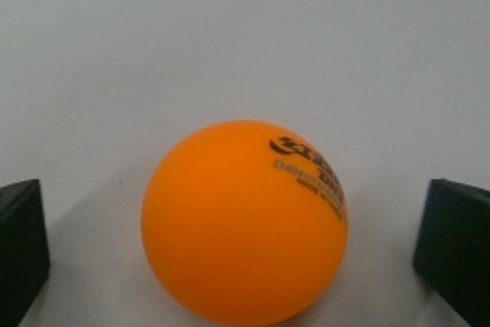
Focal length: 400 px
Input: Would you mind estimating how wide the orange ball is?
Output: 3.7 cm
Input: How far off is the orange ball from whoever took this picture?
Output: 6.6 cm
